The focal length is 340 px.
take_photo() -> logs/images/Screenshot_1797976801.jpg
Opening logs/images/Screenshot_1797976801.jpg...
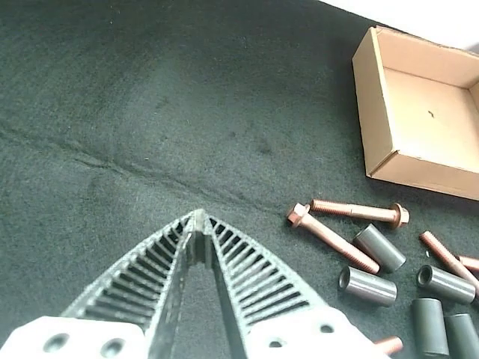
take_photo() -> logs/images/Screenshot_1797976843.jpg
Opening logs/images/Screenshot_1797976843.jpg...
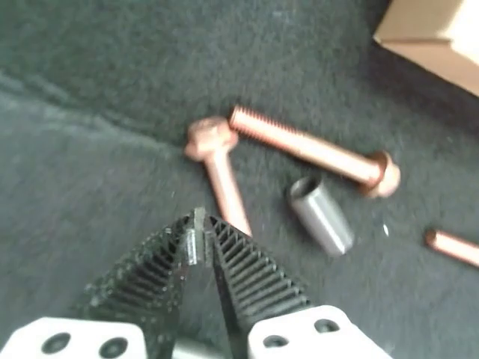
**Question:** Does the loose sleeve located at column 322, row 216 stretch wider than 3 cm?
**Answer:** No.

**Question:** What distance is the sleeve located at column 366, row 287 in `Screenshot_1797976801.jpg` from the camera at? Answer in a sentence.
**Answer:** The camera is 21.8 cm from the sleeve located at column 366, row 287 in `Screenshot_1797976801.jpg`.

